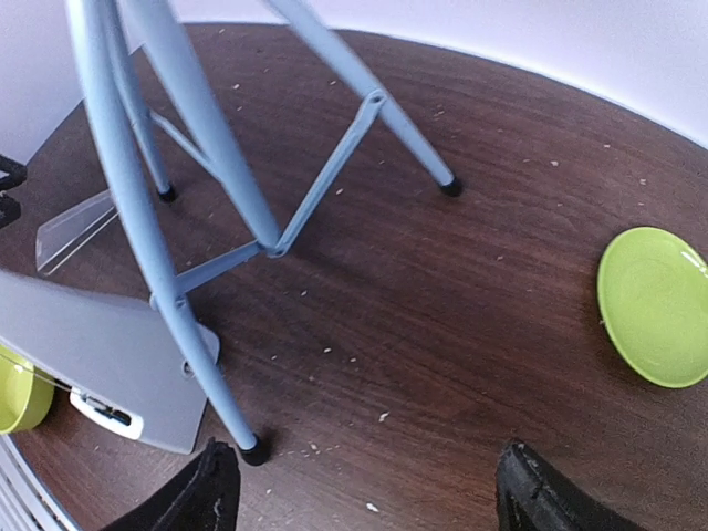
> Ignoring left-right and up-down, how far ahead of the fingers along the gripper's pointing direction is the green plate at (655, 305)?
Approximately 16.2 cm
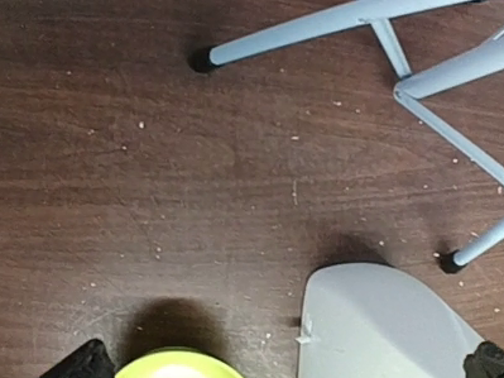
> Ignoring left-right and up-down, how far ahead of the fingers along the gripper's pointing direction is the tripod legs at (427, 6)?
Approximately 13.2 cm
